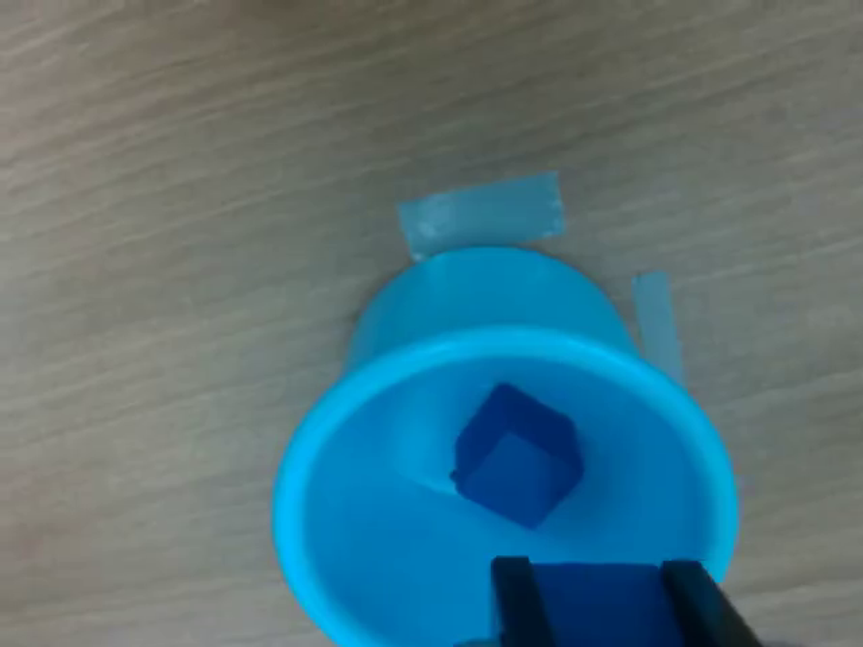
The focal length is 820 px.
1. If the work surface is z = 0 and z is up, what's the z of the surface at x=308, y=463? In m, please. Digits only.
0.073
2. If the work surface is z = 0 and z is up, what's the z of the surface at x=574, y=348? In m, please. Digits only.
0.073
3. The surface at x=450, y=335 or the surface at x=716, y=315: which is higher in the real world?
surface at x=450, y=335
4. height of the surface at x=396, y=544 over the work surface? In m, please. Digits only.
0.040
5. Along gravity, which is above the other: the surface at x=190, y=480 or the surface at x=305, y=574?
surface at x=305, y=574
